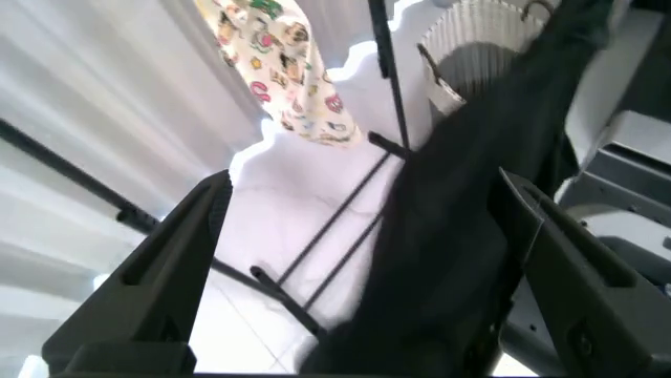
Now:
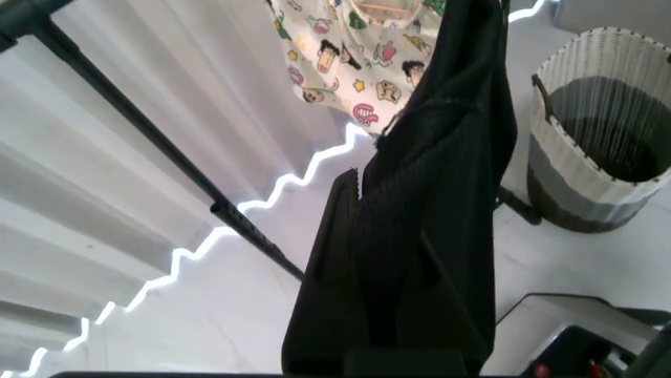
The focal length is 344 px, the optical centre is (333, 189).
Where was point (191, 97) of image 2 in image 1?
[81, 112]
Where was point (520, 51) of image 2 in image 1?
[411, 30]
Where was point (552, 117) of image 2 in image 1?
[440, 79]
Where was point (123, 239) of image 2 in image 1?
[30, 285]
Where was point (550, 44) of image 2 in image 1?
[436, 21]
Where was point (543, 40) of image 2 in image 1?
[429, 18]
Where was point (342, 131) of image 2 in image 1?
[258, 129]
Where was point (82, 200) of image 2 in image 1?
out of view
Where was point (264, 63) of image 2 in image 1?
[159, 67]
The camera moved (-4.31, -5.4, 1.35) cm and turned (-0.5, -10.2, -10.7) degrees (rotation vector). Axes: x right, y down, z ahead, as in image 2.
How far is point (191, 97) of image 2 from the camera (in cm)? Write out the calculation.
Same point in image 1: (81, 112)
Lens distortion: small
Without the rotation = (81, 112) rotated by (0.5, 10.2, 10.7) degrees = (181, 81)
Shift in y = 81 - 97 = -16 px
Pixels from centre = 81 - 189 = -108 px
Depth = (focal length * move down - pixels from centre * move ahead) / shift = (344 * (-5.4) - (-108) * 1.35) / (-16) = (-1857.6 - (-145.8)) / (-16) = -1711.8 / (-16) = 107.0 cm
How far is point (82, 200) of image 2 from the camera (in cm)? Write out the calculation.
Same point in image 1: out of view, so can't triangulate
Estimated depth ~ 107.0 cm
